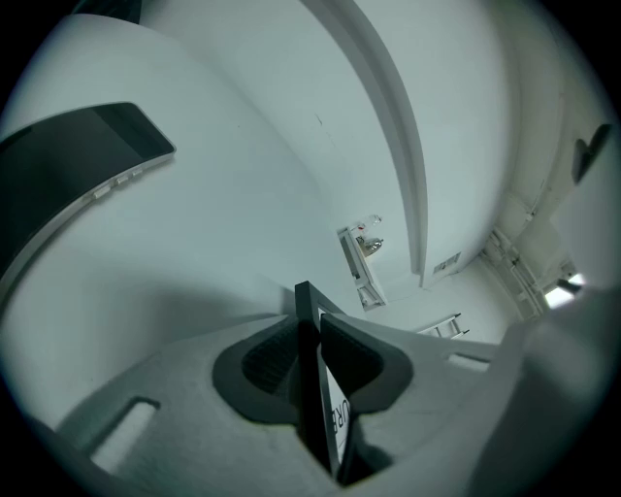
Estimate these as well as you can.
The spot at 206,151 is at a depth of 137 millimeters.
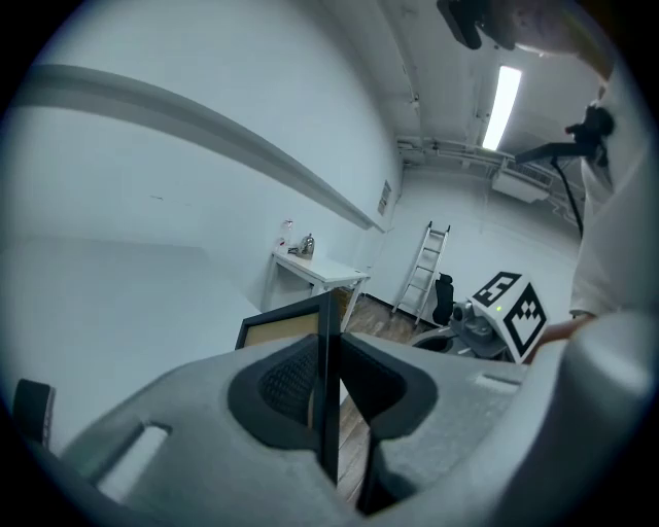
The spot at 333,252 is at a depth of 2039 millimeters.
